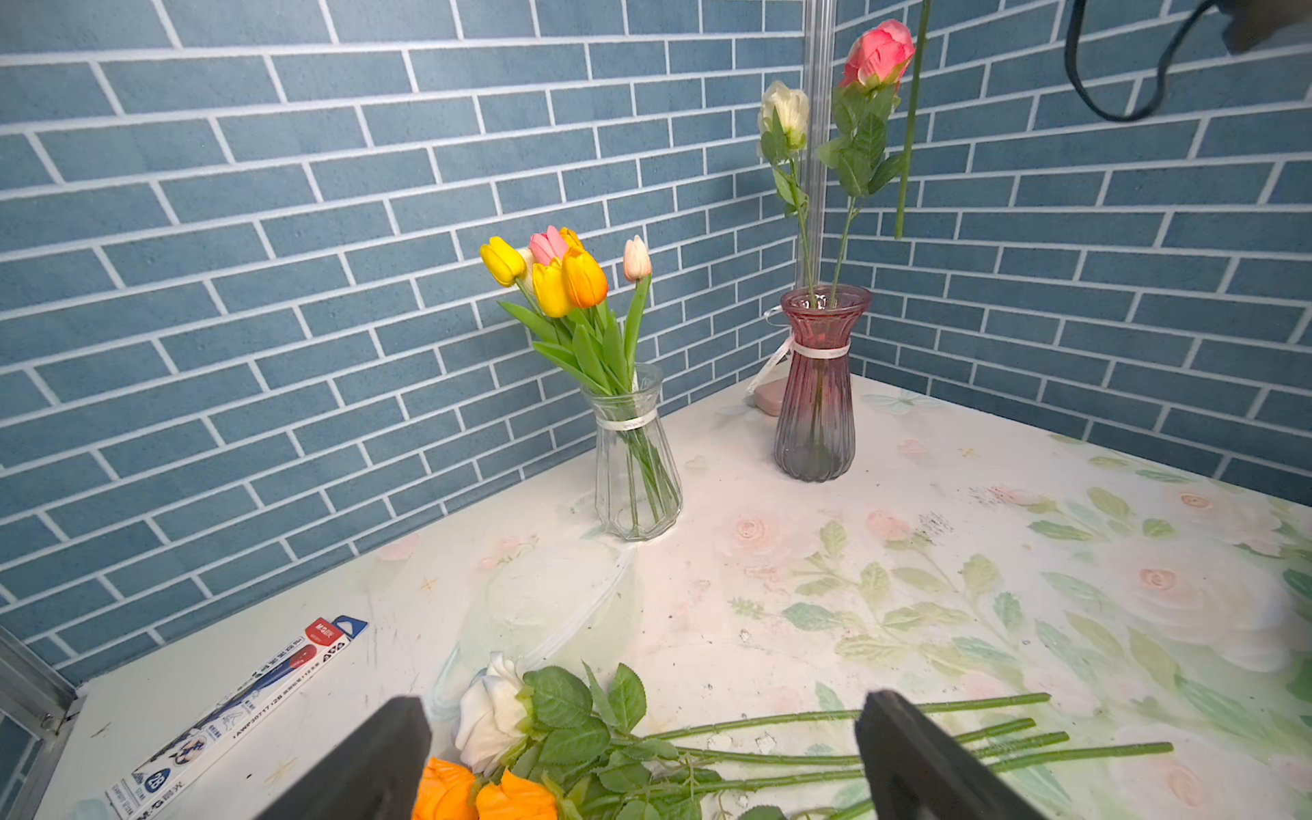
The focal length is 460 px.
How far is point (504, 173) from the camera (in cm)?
56.9
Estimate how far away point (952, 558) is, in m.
0.474
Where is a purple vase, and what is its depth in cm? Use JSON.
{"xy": [817, 428], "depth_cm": 57.8}
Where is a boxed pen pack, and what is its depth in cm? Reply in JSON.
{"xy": [147, 790], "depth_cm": 37.0}
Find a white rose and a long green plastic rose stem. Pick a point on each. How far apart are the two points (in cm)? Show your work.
White rose: at (494, 715), depth: about 32.6 cm
Long green plastic rose stem: at (922, 38), depth: about 44.7 cm
Difference in the image plane: about 66.6 cm
Depth difference = 44.7 - 32.6 = 12.1 cm
Straight-line distance = sqrt(difference in the image plane^2 + depth difference^2) = sqrt(66.6^2 + 12.1^2) = 67.7 cm
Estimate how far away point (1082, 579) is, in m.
0.436
